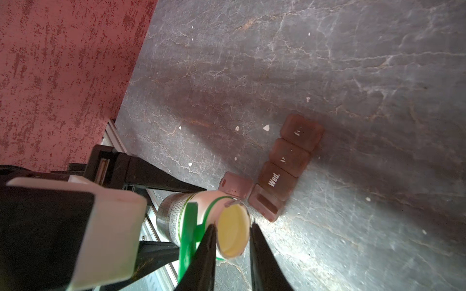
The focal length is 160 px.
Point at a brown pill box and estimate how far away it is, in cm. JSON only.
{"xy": [300, 131], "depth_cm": 17.6}
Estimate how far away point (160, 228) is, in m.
0.160
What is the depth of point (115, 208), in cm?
6.7
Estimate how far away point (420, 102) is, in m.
0.142
